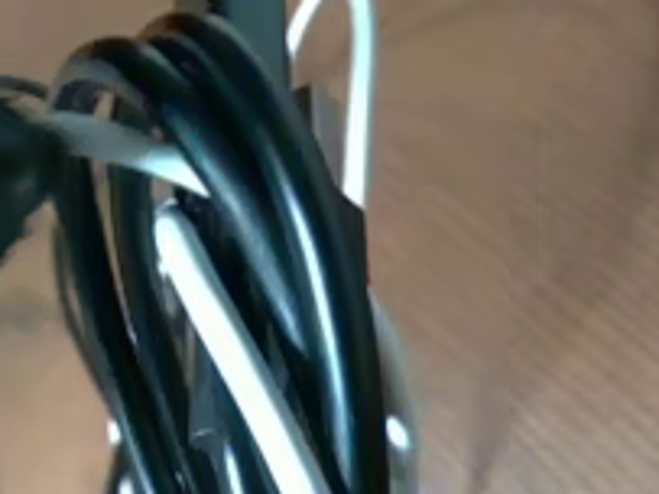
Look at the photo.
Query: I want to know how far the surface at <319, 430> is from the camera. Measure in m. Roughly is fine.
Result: 0.09
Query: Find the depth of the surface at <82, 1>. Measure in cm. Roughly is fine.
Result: 43
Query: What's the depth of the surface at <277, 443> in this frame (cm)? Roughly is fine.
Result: 9
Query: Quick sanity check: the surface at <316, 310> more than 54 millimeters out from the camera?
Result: yes
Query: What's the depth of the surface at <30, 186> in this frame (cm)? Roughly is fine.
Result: 8
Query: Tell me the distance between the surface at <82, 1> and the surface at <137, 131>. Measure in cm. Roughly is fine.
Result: 35
